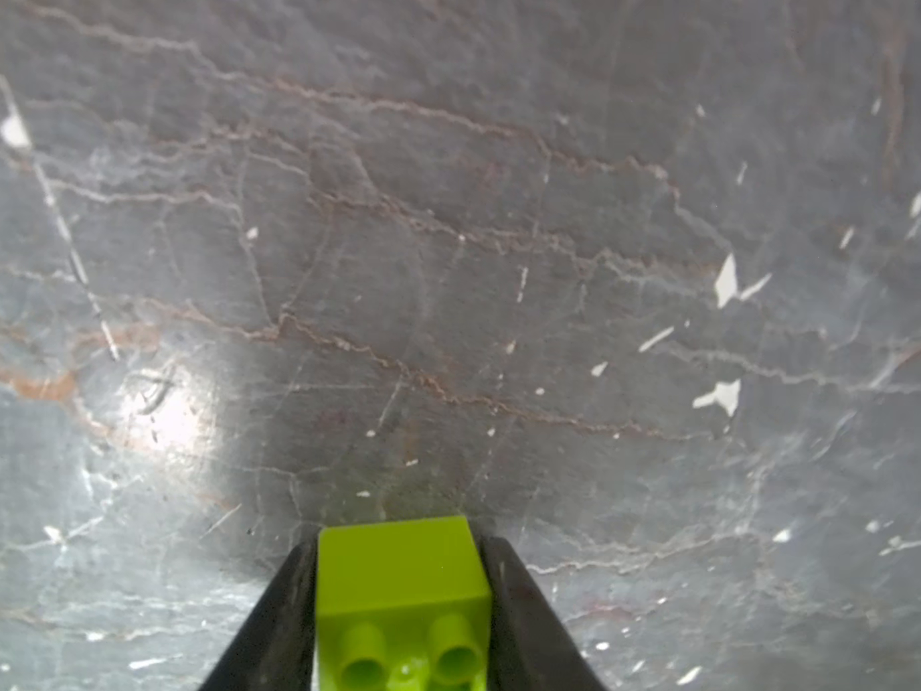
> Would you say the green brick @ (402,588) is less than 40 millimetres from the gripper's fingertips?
Yes.
